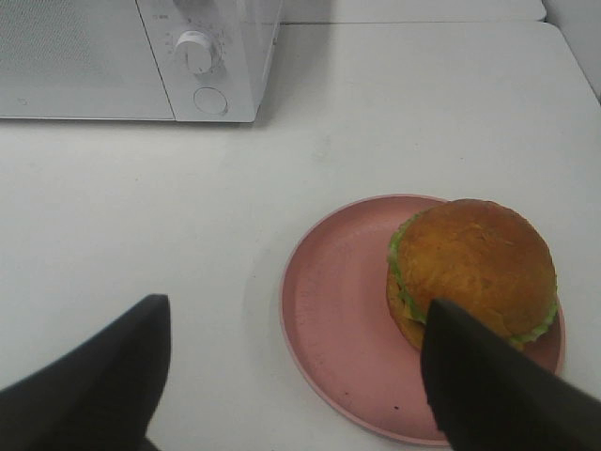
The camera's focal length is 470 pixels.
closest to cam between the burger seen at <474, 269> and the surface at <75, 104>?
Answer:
The burger seen at <474, 269>
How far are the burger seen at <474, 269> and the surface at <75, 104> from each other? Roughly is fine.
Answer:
447 millimeters
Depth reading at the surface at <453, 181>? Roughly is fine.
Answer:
448 millimeters
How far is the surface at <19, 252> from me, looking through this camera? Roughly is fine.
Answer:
454 millimeters
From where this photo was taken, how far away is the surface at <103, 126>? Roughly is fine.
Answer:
561 millimeters
